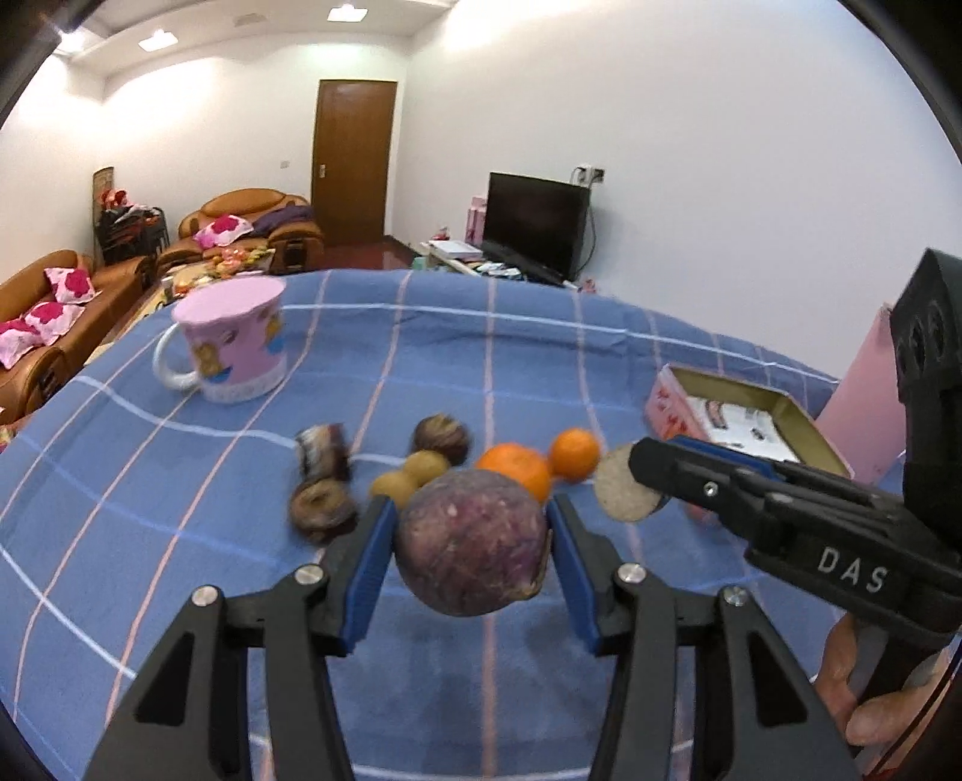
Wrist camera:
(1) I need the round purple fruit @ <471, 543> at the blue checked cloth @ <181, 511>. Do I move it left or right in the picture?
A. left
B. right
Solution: A
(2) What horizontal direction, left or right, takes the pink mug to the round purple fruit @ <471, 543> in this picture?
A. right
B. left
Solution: A
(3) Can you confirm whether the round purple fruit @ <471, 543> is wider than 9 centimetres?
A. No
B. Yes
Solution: A
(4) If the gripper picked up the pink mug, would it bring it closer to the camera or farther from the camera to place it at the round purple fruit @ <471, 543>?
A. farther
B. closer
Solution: B
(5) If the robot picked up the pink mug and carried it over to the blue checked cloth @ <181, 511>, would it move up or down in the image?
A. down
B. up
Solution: A
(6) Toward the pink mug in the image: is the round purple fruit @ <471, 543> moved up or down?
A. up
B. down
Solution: A
